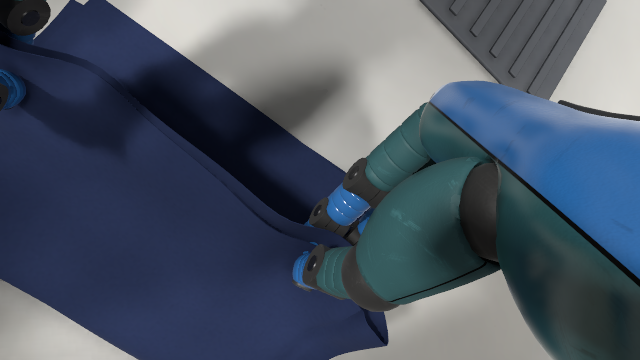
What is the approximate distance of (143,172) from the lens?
0.169 metres

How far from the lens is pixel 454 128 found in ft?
0.339

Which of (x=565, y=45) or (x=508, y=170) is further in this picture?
(x=565, y=45)

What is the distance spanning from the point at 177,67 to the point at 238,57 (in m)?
0.037

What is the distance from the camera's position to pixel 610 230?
0.054 m

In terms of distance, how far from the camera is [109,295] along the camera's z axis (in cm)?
18.6

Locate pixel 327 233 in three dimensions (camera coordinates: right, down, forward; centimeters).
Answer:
(0.3, 2.3, 16.4)

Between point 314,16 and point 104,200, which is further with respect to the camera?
point 314,16

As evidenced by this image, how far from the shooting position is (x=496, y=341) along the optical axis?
29.4 cm

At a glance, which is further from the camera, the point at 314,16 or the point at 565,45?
the point at 565,45

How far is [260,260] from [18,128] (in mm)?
122

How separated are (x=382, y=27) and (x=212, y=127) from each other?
0.457ft

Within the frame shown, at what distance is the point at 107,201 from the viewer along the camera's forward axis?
18.6 centimetres

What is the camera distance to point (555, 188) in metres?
0.063

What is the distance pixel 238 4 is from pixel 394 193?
192 mm

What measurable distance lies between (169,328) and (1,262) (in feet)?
0.271

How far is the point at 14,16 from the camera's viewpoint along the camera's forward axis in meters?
0.135

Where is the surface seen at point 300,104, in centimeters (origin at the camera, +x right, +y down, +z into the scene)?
(-1.3, -4.9, 24.8)

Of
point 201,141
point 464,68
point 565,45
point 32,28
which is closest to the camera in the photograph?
point 32,28

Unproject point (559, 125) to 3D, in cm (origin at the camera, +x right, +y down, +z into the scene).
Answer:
(4.6, -1.1, 7.3)

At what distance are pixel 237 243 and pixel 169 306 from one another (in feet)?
0.178

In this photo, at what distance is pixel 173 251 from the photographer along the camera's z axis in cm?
18.8

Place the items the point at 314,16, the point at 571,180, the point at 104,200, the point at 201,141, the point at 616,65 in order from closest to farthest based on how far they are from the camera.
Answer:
the point at 571,180
the point at 104,200
the point at 201,141
the point at 314,16
the point at 616,65
